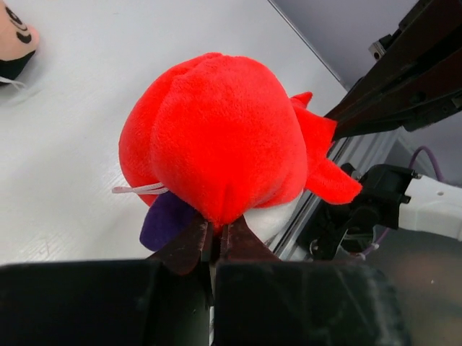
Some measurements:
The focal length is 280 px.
Q1. How distant is the plush toy at (217, 143) from the gripper fingertips? I need it in cm. Leave out the unit.
A1. 4.8

